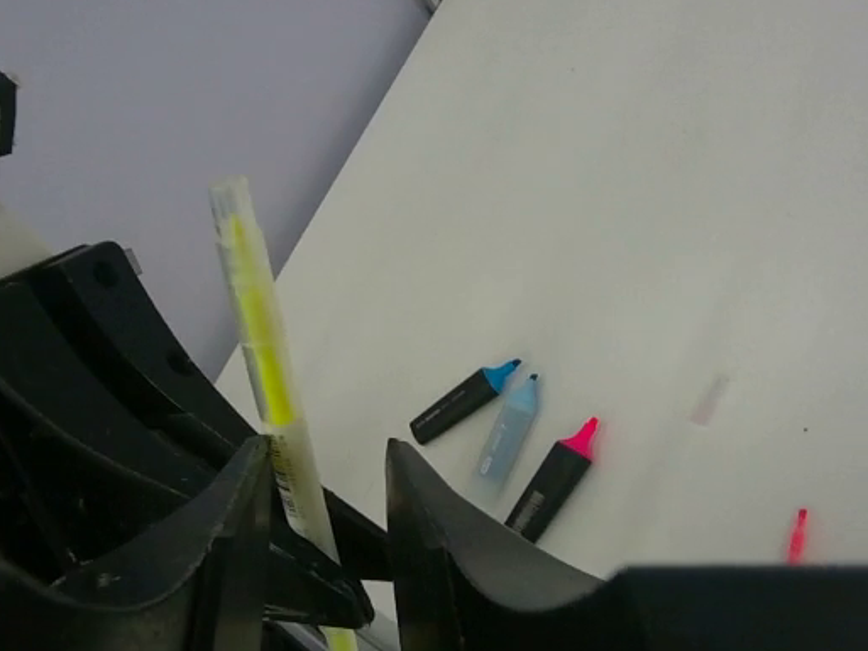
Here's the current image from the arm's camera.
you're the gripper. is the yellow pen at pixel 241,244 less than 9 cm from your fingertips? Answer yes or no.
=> yes
